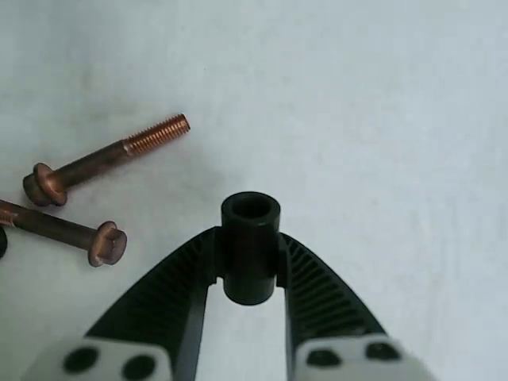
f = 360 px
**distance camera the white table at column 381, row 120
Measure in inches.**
It's 6.7 inches away.

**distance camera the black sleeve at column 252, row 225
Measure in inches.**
It's 4.6 inches away.

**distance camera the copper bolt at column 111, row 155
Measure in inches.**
It's 6.3 inches away.

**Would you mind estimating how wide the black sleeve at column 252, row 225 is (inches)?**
It's about 0.8 inches across.

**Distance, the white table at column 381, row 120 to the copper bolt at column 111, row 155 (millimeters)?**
That's roughly 126 millimeters.

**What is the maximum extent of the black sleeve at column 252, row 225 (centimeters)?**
I'd put the black sleeve at column 252, row 225 at 4.2 centimeters.

